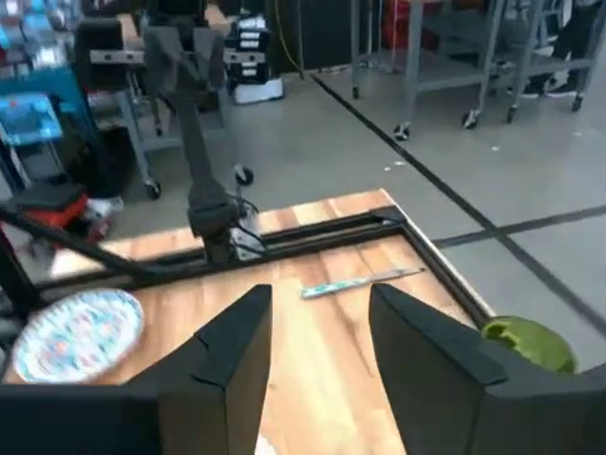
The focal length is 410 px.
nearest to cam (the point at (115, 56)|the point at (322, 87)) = point at (115, 56)
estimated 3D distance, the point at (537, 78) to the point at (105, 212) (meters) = 3.7
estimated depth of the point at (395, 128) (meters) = 3.3
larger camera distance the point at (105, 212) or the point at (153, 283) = point at (105, 212)
